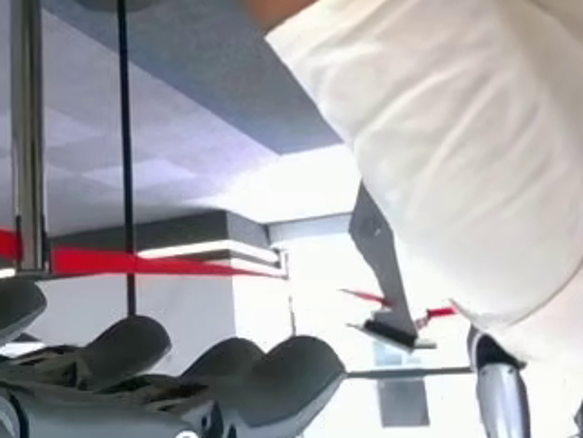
The nearer to the camera, of pixel [213, 228] and pixel [182, 44], is pixel [182, 44].
A straight line from pixel [202, 19] to pixel [213, 228] would be 9.5 feet long.
The camera sees pixel [144, 33] at a depth of 8.4 feet.
distance from pixel [536, 426] to pixel [26, 102] is roughly 4.1 feet
Looking through the camera, pixel [202, 19] is about 8.3 feet away.
